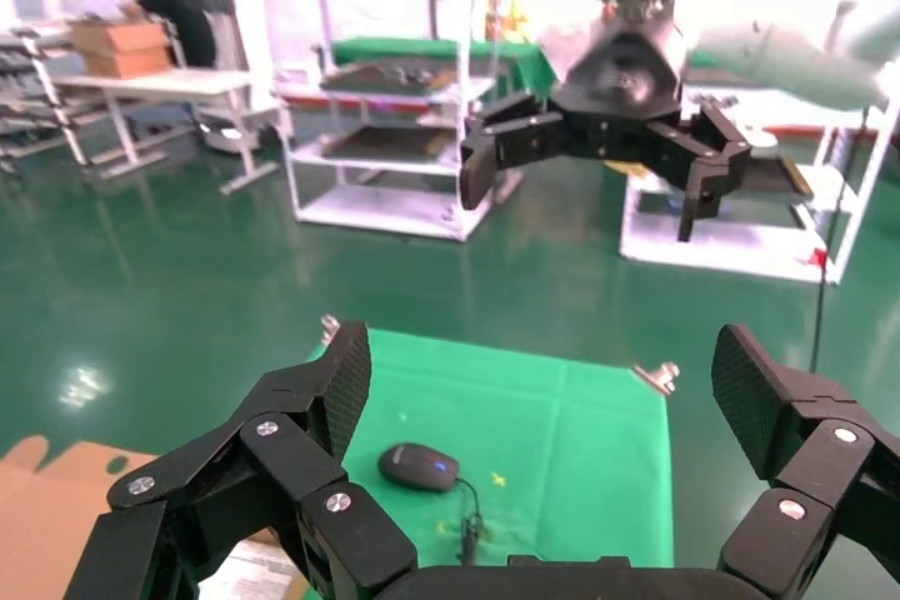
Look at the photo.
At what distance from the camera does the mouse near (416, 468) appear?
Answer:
65 cm
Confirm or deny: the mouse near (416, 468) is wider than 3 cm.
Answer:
yes
